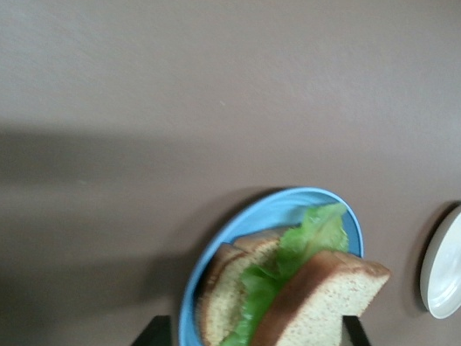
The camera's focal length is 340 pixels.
Query: Looking down the gripper's axis, how far ahead of the tips is the lettuce @ [298, 251]? Report lengths in mm. No need to be exact.
Result: 118
Query: Shift the hand to face the lettuce @ [298, 251]: how much over and up or down? Report lengths in mm. No need to be exact. Use signs: + is right and down.
Result: (26, -9)
Query: Range to the top slice @ [315, 313]? Report lengths in mm. No need to be exact.
Result: 226
Query: Would the gripper have to move left or right to meet the top slice @ [315, 313]?
Result: right
